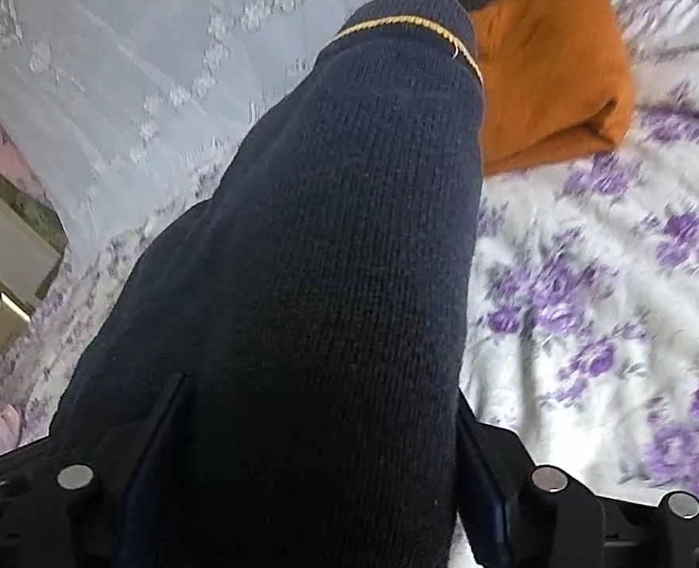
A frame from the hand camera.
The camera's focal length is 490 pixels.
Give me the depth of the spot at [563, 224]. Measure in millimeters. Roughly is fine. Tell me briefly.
Close to 256 mm.
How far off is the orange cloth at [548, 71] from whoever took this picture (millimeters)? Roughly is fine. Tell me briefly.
About 264 mm.
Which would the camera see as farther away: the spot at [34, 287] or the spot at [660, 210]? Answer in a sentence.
The spot at [34, 287] is farther.
